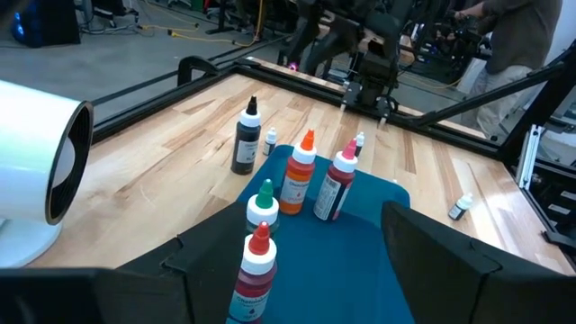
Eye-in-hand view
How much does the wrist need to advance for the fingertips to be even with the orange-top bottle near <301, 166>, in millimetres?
230
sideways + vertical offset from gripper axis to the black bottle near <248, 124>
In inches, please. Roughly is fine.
left 3 and down 1
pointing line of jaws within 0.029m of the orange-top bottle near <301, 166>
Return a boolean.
False
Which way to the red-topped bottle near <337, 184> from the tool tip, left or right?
right
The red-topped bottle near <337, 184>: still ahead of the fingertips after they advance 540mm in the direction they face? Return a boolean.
False
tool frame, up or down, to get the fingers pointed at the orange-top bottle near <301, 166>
down
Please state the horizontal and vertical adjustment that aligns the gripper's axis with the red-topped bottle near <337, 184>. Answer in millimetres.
right 47 and down 90
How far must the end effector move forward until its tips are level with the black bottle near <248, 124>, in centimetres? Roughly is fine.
30
